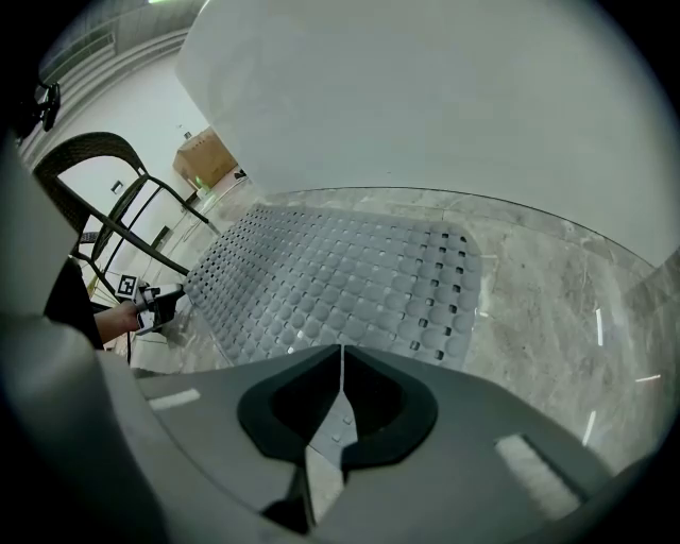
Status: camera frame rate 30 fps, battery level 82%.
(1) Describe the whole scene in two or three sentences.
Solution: A grey mat with rows of round bumps and small holes lies on a glossy marble-look floor, beside a large smooth white surface. On the left are a dark woven chair, a brown cardboard box further back, and a person's hand holding a device near a black-and-white marker. The gripper's dark jaws and grey body fill the bottom of the view.
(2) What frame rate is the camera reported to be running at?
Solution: The camera is reported to be running at 30 fps.
(3) Find the depth of the mat at (340, 276). In m, please. Just the number.
Solution: 0.248
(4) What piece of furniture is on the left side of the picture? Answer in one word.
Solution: Chair
(5) Compare the depth of pixel (268, 260) and pixel (289, 315). Which is farther?
Solution: pixel (268, 260)
(6) What is the depth value of pixel (338, 271)? In m, please. Just the number.
Solution: 0.255
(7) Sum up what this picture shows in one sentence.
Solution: A wide-angle gripper camera looks down at a grey, textured mat lying on a shiny stone-patterned floor next to a smooth white surface.
